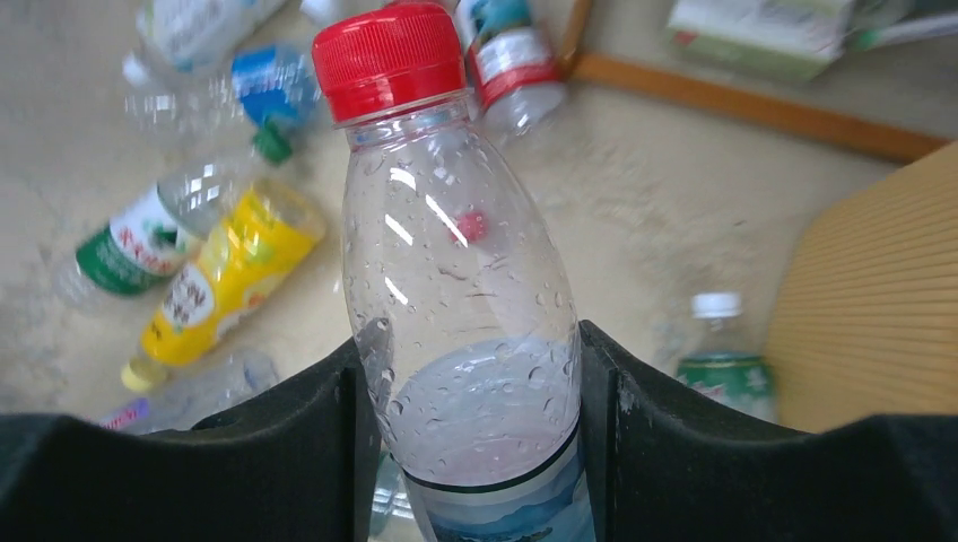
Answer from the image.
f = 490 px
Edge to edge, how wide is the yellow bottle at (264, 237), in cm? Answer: 6 centimeters.
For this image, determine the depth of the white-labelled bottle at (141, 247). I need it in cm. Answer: 39 centimeters.
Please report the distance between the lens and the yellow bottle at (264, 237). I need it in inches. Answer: 14 inches.
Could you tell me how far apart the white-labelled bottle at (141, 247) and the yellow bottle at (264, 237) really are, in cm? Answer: 11 centimeters.
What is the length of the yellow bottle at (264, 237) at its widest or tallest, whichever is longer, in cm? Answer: 22 centimeters.
